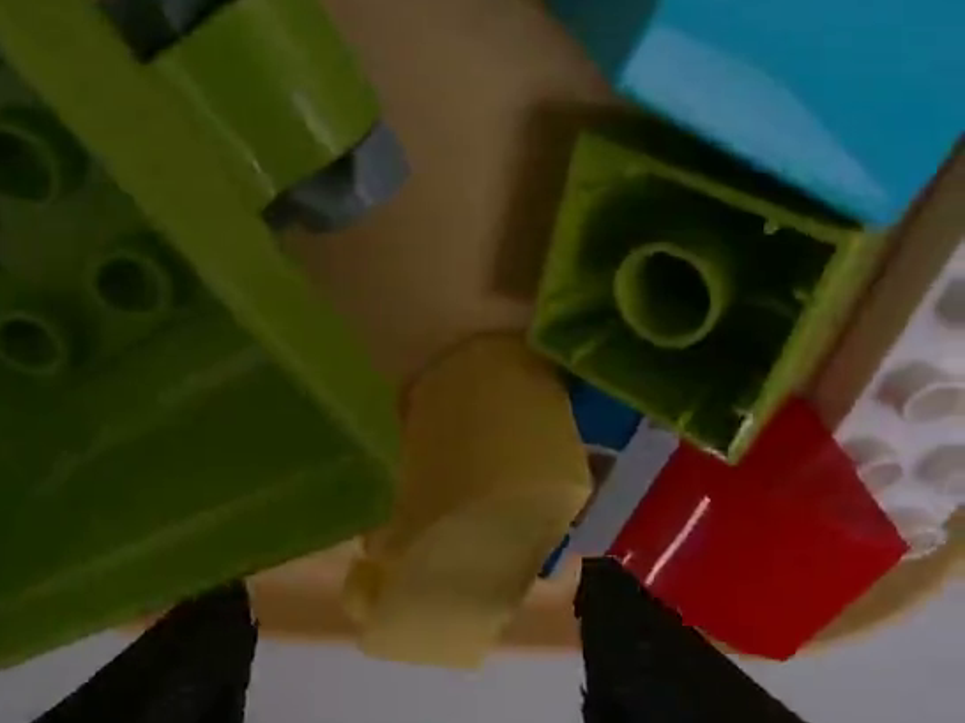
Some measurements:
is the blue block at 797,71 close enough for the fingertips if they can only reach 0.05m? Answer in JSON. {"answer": false}
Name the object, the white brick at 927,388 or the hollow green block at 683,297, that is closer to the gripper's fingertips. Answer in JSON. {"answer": "hollow green block"}
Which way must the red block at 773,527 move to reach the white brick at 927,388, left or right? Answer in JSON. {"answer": "right"}
